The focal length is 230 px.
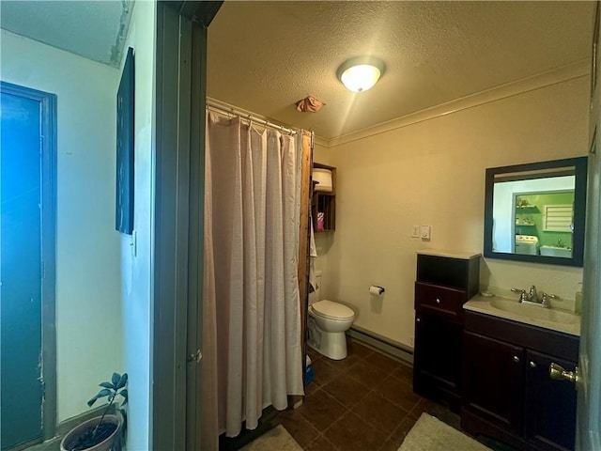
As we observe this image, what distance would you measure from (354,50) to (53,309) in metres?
2.41

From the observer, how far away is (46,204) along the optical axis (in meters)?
1.40

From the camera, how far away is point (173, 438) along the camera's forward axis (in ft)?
2.36

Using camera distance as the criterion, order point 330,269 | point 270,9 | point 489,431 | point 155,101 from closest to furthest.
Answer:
1. point 155,101
2. point 270,9
3. point 489,431
4. point 330,269

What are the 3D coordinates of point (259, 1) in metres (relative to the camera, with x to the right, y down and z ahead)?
(-0.19, -1.07, 1.11)

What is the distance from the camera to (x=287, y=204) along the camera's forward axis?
1.62m

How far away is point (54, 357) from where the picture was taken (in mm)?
1440

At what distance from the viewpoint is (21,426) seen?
137 centimetres

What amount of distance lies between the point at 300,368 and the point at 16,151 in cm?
219

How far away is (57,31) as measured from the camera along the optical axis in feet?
4.20

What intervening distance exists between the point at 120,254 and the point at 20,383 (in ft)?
2.83

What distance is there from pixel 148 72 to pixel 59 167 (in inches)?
47.2

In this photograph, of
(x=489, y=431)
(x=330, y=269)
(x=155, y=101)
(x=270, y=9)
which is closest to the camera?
(x=155, y=101)

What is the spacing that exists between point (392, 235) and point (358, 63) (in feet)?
5.16

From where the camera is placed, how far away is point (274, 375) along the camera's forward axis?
1.60m

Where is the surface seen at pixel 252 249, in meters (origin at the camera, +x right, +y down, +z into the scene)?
(-0.30, 0.15, 1.44)

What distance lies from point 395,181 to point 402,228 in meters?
0.48

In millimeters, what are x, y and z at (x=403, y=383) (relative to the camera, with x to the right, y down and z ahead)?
(878, 1351, 1994)

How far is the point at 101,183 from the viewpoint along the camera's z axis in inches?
61.5

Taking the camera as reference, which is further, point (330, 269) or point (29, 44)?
point (330, 269)

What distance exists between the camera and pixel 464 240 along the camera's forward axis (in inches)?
77.3

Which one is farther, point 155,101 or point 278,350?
point 278,350

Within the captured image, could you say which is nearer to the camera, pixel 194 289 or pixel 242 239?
pixel 194 289
